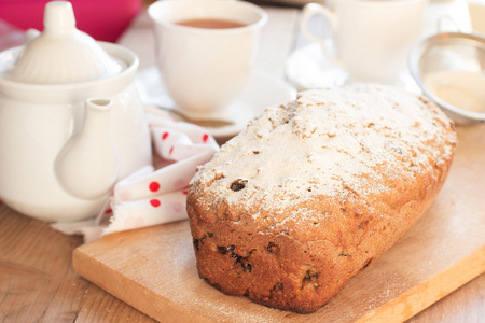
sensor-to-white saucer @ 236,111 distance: 85.5 cm.
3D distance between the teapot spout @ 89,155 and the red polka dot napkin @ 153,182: 6.1 cm.
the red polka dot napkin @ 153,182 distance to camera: 67.4 cm.
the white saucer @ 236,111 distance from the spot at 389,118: 23.2 cm.
